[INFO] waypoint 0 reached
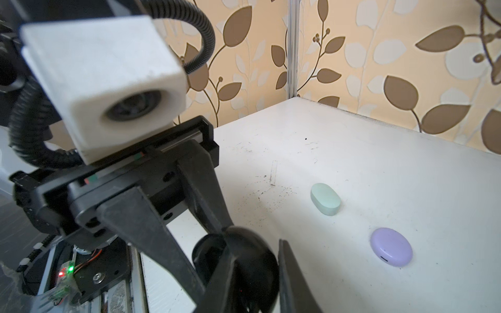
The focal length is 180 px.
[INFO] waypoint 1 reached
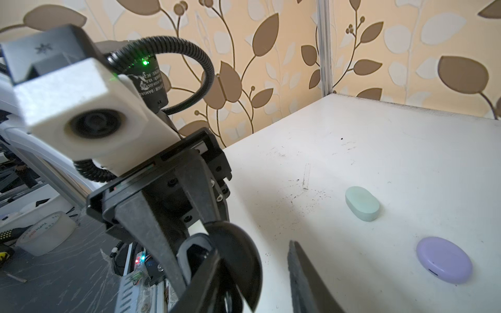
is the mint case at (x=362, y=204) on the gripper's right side yes
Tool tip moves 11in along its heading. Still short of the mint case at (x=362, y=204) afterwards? no
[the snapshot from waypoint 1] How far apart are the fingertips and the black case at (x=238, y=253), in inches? about 0.4in
